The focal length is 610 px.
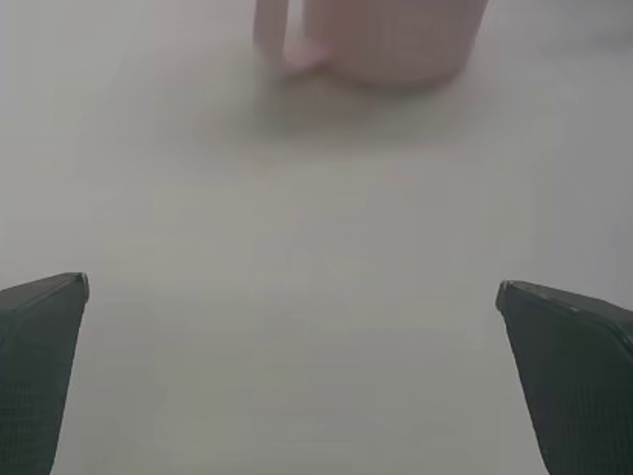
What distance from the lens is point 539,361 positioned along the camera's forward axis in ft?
0.302

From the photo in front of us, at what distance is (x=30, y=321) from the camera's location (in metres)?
0.072

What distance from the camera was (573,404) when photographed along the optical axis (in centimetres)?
8.2

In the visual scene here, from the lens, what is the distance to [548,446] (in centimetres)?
8.8

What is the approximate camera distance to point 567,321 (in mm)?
86

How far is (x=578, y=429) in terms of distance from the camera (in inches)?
3.17

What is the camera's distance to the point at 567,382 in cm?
8.4

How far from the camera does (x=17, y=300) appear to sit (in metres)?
0.075

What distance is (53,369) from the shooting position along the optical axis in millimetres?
80
